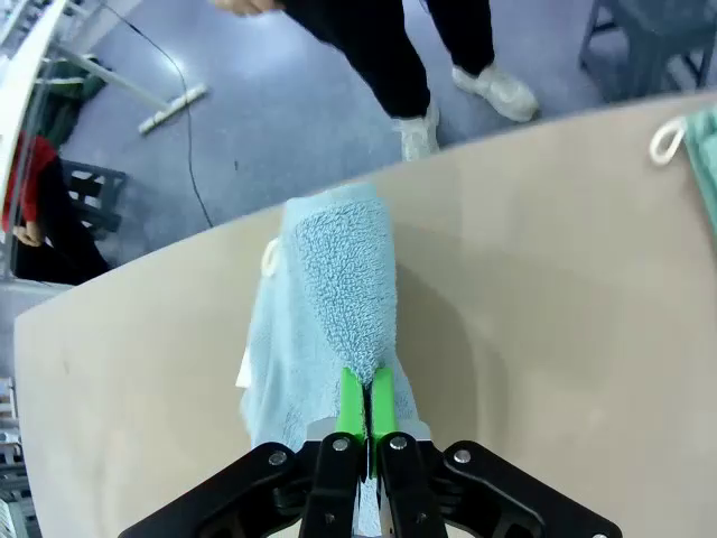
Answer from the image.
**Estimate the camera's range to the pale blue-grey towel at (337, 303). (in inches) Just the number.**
5.6

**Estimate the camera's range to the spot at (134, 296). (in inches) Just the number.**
15.2

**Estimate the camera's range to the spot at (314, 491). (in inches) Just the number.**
3.2

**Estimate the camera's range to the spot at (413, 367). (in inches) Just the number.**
10.1

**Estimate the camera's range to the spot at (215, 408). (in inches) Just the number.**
12.6

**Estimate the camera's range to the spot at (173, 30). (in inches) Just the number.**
78.7

